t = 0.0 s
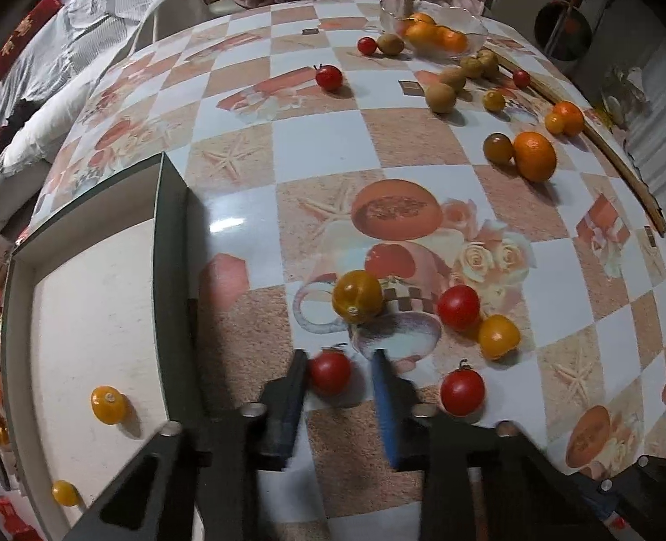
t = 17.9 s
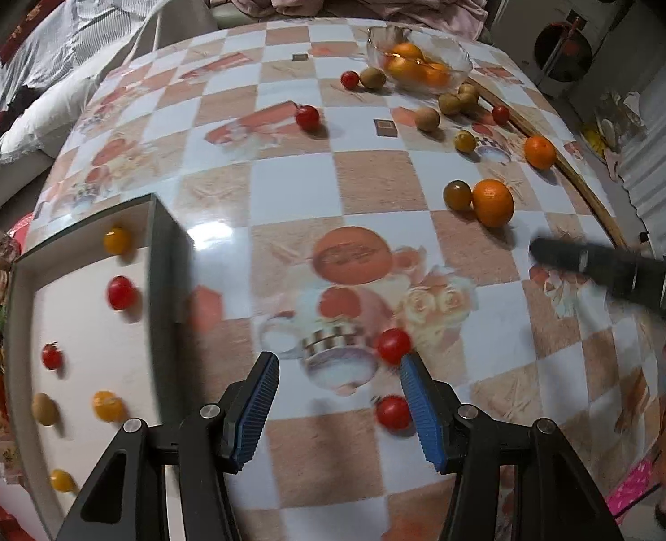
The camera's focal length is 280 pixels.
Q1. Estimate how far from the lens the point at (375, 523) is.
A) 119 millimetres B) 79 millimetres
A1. A)

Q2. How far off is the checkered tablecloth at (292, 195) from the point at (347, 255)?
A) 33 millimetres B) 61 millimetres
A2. B)

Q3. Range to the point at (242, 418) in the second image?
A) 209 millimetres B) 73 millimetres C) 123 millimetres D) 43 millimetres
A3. B)

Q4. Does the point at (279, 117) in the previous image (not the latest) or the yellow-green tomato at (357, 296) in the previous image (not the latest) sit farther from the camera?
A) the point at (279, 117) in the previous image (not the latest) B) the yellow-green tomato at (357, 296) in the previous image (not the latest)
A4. A)

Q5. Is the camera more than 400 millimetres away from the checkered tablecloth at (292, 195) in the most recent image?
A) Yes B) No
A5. B)

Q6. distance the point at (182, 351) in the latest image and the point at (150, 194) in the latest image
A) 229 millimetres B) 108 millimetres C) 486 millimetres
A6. B)

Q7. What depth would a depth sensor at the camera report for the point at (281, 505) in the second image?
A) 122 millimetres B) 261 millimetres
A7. A)

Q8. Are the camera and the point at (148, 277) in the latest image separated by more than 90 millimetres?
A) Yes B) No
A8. A)

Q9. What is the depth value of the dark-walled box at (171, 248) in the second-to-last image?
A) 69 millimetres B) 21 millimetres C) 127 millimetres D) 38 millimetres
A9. C)

